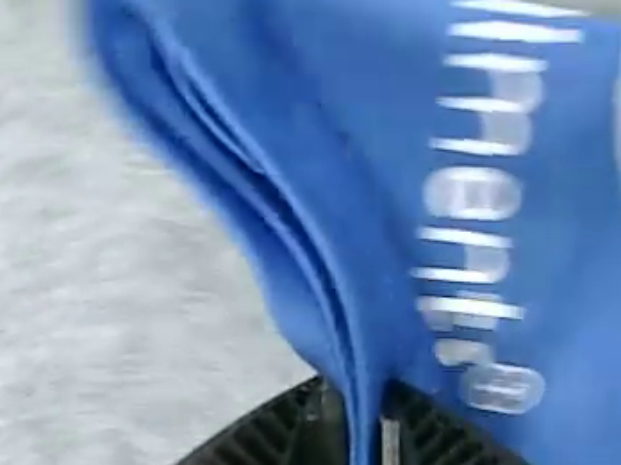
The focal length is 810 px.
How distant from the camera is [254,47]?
149 millimetres

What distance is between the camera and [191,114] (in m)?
0.15

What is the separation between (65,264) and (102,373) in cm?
2.7

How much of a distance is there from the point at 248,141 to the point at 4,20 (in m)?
0.07

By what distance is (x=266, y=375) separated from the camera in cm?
18.8

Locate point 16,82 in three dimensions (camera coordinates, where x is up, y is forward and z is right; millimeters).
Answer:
(31, 178, -61)

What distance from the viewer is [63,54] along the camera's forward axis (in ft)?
0.58

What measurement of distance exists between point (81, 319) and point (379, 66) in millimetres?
91

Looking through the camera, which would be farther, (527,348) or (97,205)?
(97,205)

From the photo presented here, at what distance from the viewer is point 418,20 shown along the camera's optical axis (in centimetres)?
14.7

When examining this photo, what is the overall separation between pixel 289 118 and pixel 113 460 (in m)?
0.10

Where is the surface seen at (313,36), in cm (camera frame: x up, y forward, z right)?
(3.7, 15.2, 0.1)

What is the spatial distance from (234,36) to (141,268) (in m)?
0.06

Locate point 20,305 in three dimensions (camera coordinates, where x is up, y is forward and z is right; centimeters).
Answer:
(-1.7, 19.1, -6.5)

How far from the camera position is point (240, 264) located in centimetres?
18.4

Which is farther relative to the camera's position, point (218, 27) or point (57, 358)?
point (57, 358)

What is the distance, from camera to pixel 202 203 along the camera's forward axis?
18.0 cm

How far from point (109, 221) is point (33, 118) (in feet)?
0.09

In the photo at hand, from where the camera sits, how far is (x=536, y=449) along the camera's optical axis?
0.16 metres

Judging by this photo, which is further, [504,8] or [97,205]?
[97,205]

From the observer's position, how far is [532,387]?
0.517 feet
